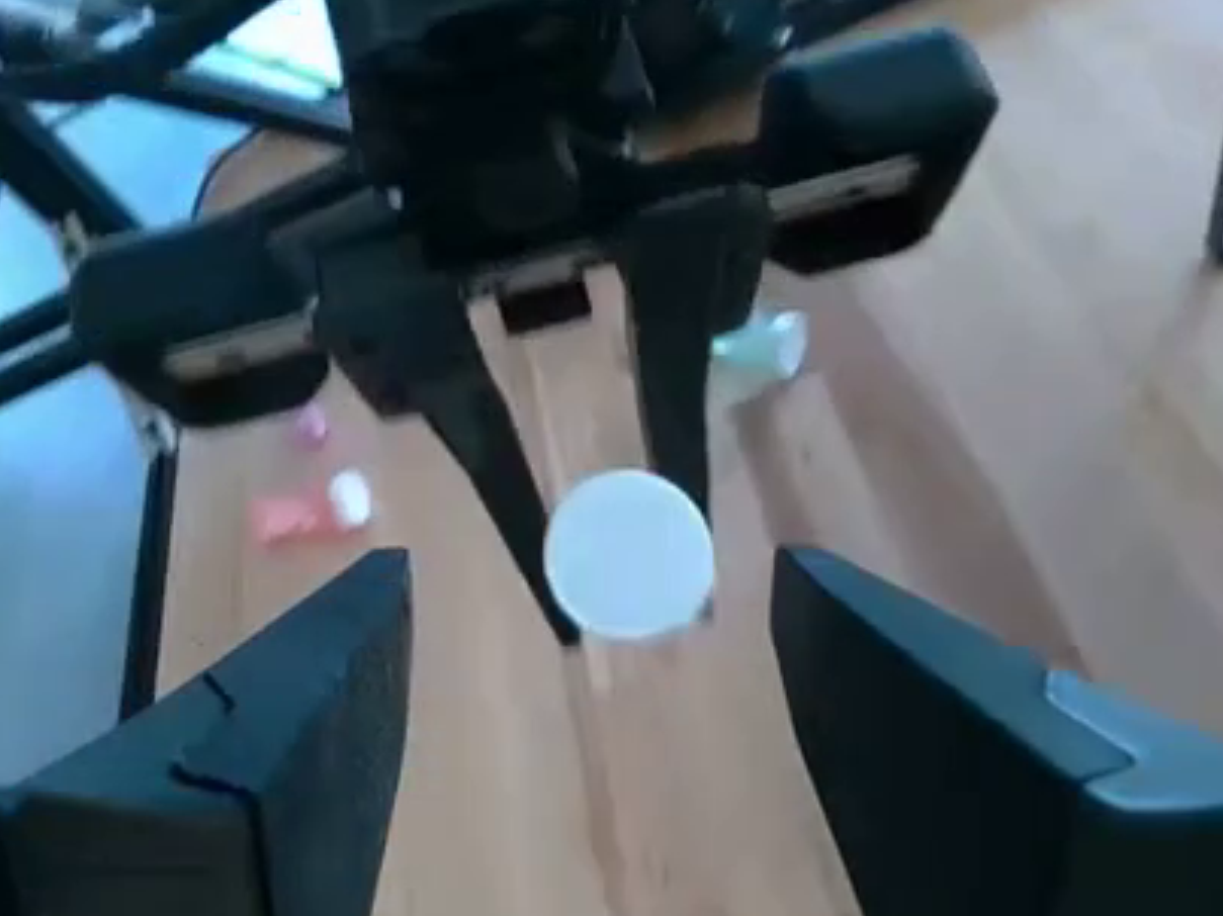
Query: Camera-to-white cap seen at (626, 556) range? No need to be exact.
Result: 15 cm
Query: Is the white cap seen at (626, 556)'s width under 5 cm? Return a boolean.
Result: True
